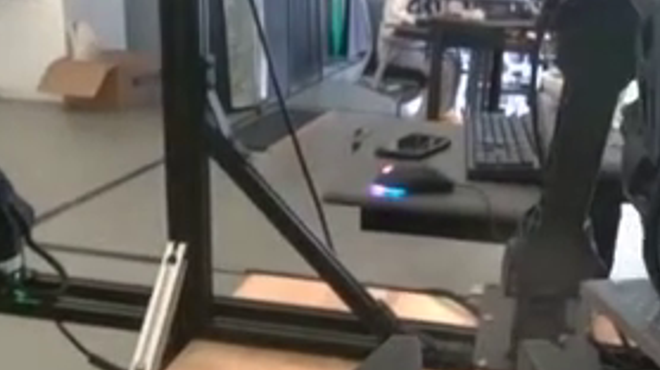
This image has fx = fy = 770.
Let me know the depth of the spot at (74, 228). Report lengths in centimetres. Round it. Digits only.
363
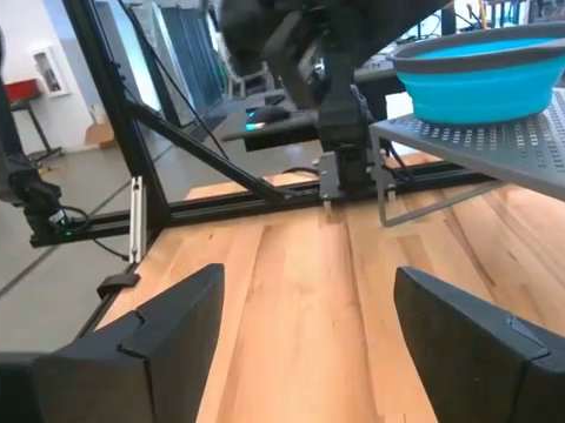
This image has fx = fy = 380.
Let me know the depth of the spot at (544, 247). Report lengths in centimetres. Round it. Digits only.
45
